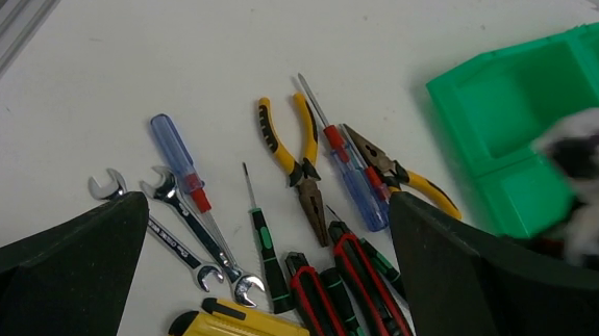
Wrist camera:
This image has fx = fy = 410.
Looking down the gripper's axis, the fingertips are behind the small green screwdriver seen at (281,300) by 5 cm.
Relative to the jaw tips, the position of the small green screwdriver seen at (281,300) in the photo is lower.
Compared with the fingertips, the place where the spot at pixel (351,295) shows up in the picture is lower.
